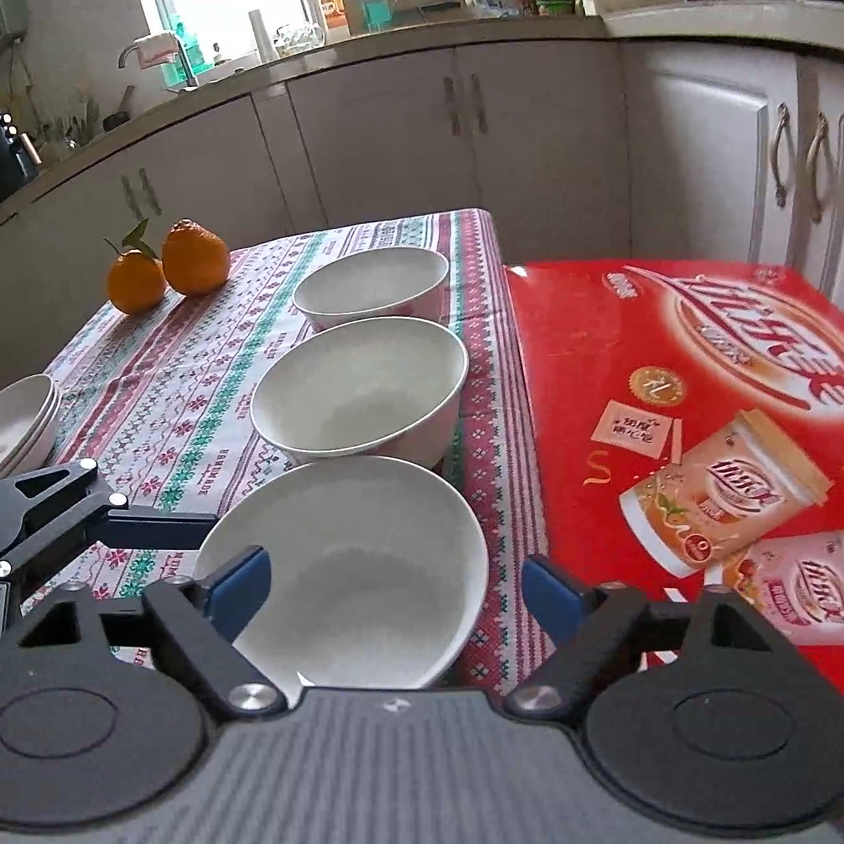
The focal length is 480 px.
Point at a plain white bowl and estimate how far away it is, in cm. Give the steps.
Location: (393, 280)
Opposite edges: (294, 292), (444, 282)
Apparent size = √((444 − 294)² + (292 − 282)²) = 150 px
True size ≈ 10.8 cm
Distance = focal length × true size / apparent size = 480 × 10.8 / 150 = 34.6 cm
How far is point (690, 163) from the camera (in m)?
0.632
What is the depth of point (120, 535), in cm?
17.0
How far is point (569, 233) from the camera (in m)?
1.066
